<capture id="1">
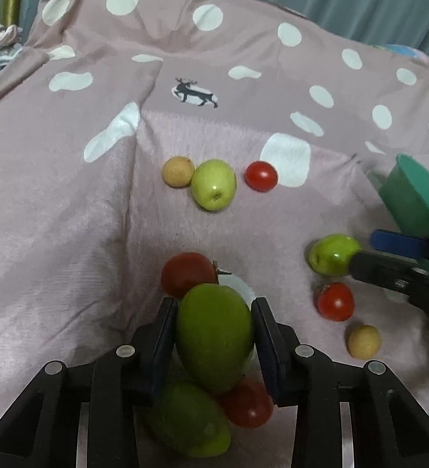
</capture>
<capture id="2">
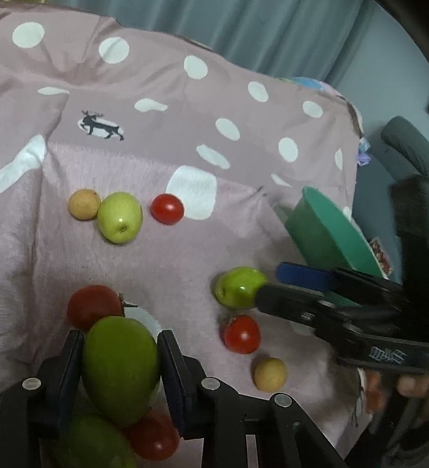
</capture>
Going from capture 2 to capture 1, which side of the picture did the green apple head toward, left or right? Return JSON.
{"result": "right"}
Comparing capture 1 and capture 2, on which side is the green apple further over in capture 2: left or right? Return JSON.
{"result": "left"}
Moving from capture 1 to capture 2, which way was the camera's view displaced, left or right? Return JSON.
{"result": "right"}
